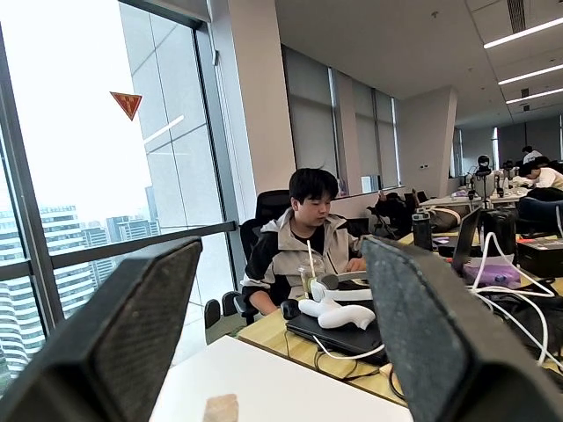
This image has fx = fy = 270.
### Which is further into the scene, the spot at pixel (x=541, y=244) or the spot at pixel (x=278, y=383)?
The spot at pixel (x=541, y=244).

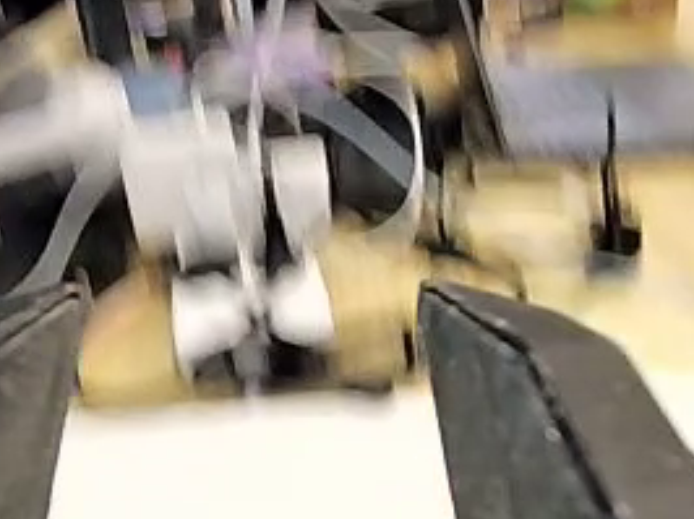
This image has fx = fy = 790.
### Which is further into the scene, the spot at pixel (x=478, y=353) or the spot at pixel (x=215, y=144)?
The spot at pixel (x=215, y=144).

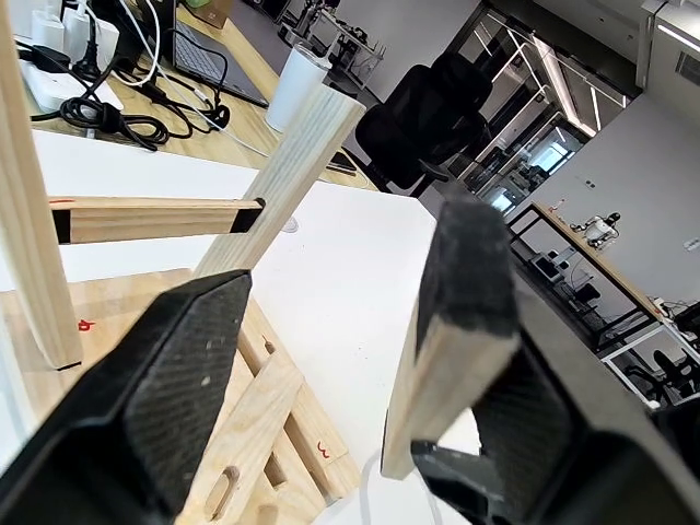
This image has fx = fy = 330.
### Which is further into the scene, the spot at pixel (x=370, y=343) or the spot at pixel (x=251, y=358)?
The spot at pixel (x=370, y=343).

